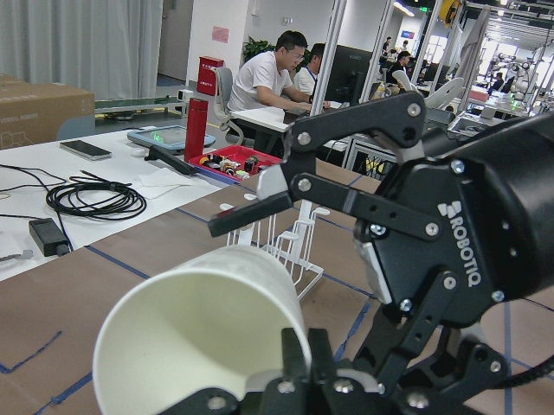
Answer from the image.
Q: Can you tell me whether point <43, 43> or point <386, 252> is closer to the camera?
A: Point <386, 252>.
Q: Can you tell me whether point <246, 253> or point <380, 99> is closer to the camera?
A: Point <380, 99>.
Q: Can you tell me whether point <290, 96> or point <328, 187> is closer to the camera?
A: Point <328, 187>.
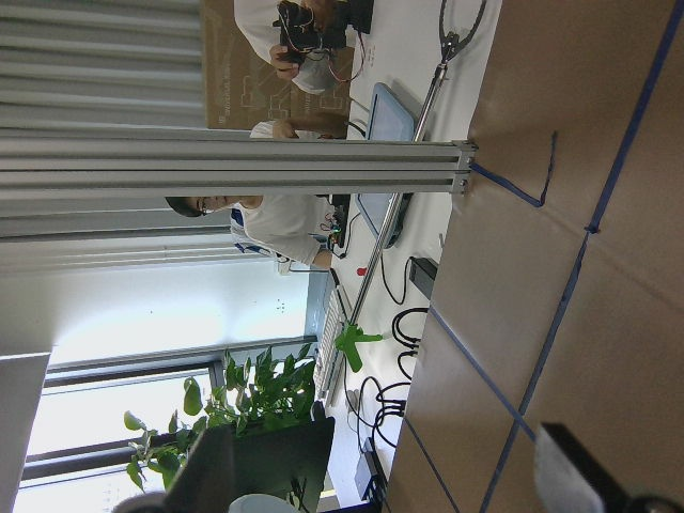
Q: Can you tell me whether point <461, 98> or point <346, 312> is closer to the camera?
A: Point <461, 98>.
Q: Can you tell me whether point <369, 490> or point <281, 220> is closer to the camera?
A: Point <369, 490>.
Q: Can you tell me whether point <421, 68> or point <478, 170> is closer to the camera?
A: Point <478, 170>.
